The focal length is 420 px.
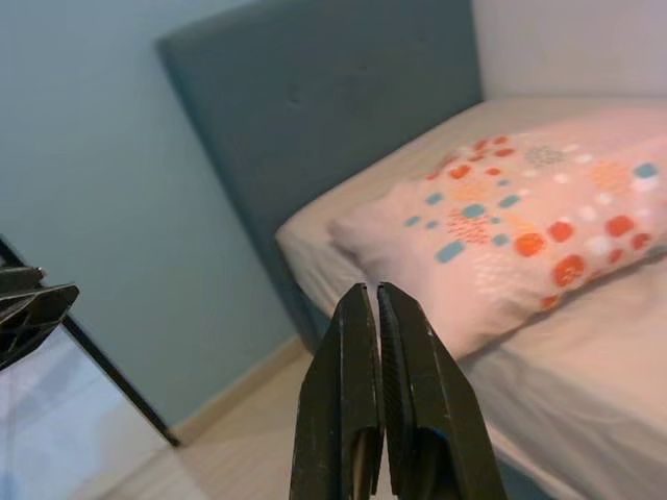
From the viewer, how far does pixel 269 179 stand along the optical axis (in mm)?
994

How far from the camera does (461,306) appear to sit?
520 millimetres

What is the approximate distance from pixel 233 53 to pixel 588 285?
0.782 meters

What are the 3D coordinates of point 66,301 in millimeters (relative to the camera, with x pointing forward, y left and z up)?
(215, 137, -30)

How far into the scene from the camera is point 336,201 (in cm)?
101.1

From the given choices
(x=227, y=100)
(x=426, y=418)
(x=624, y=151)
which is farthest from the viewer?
(x=227, y=100)

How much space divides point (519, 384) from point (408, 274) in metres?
0.197

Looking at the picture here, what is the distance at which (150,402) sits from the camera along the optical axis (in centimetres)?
105.2

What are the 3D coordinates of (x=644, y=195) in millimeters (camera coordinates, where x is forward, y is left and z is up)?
(555, -410, 64)

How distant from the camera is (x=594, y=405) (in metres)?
0.459

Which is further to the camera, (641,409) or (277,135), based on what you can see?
(277,135)

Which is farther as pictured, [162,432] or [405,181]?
[162,432]

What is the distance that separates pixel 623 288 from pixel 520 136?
0.287 m

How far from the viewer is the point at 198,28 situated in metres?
0.850

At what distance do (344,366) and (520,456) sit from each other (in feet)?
2.136

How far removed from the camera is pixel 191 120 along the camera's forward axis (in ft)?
2.985

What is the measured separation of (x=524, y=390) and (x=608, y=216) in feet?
0.820

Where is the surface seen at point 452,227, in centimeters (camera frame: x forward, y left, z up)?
(58.1, -16.3, 2.2)

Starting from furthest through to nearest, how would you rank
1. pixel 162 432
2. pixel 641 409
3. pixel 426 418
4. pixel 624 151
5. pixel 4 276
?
pixel 162 432 > pixel 624 151 > pixel 641 409 > pixel 4 276 > pixel 426 418

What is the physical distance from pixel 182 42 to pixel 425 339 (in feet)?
2.999

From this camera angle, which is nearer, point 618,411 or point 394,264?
point 618,411

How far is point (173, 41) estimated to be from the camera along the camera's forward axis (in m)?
0.831

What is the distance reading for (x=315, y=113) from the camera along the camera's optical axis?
1.020 meters
